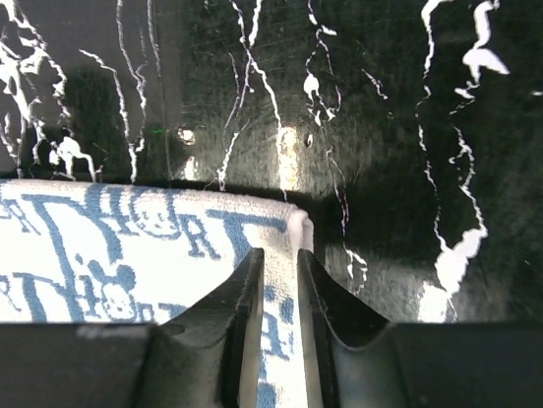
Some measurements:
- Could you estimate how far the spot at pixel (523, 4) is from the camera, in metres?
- 0.111m
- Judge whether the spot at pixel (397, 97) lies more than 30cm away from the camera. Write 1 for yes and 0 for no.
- 0
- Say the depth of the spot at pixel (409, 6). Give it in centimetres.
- 12.3cm
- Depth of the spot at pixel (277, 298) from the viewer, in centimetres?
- 16.7cm
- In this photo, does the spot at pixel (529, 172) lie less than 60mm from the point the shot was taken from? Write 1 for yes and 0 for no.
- 0
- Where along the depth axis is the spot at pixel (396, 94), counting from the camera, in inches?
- 5.2in
